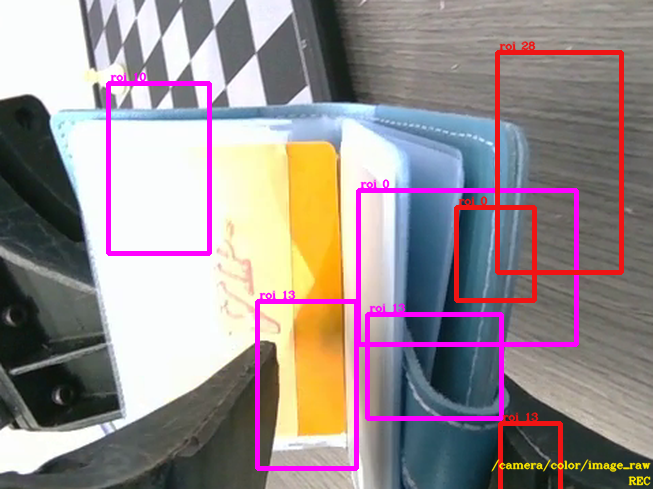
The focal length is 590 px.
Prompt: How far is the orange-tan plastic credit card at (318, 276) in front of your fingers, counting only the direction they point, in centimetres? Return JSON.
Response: {"estimate_cm": 1.5}

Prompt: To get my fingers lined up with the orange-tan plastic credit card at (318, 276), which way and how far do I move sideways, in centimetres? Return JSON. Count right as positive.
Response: {"right_cm": -1.2}

